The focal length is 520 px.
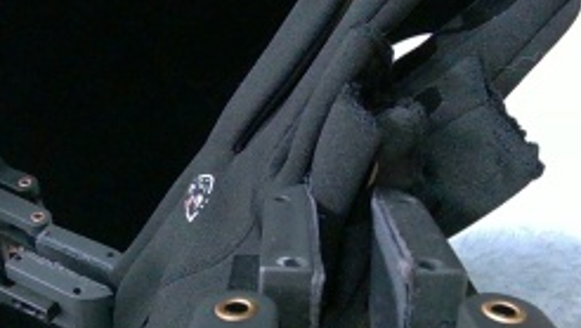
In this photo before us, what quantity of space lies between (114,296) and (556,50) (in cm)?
32.5

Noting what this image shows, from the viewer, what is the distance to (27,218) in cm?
21.1

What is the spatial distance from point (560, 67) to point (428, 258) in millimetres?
321

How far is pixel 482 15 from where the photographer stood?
133 mm

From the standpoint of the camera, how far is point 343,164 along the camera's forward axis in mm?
97

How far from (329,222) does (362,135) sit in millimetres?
18

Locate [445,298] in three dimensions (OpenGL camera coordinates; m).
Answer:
(0.022, -0.019, -0.073)

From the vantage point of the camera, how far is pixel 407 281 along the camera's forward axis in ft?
0.241

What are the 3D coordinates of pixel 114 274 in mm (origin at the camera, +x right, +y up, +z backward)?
(-68, -43, -195)

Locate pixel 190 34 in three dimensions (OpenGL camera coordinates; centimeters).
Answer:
(-14.3, 18.5, -74.2)

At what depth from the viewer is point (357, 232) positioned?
0.330 feet

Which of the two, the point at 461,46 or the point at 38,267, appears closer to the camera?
the point at 461,46

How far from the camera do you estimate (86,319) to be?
0.184 metres

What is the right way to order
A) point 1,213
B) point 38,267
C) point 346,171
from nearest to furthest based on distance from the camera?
point 346,171 → point 38,267 → point 1,213

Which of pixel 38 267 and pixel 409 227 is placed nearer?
pixel 409 227

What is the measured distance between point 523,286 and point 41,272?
0.628ft

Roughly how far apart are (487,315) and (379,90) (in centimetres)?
5.9

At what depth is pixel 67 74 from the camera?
0.705m

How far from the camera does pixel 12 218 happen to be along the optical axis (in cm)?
21.0

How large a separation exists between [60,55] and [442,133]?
686mm

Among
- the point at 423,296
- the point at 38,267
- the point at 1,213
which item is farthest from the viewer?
the point at 1,213

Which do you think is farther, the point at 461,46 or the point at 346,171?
the point at 461,46

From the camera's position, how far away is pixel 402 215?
88mm
